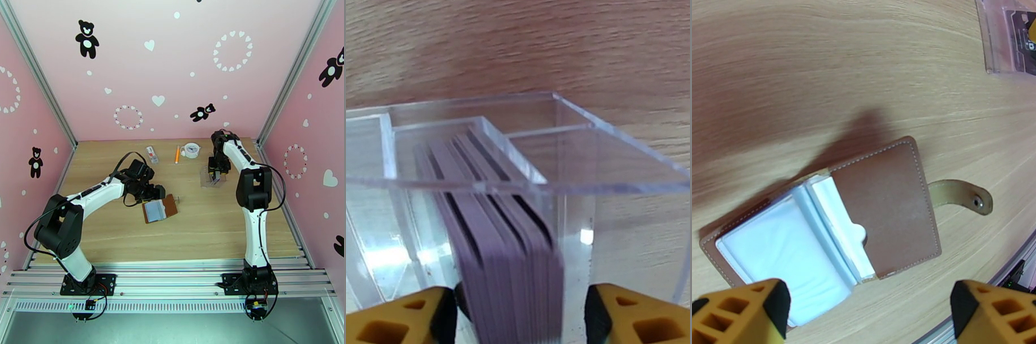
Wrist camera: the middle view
From the end effector fingertips to the credit cards @ (505,241) it is 0.030 m.
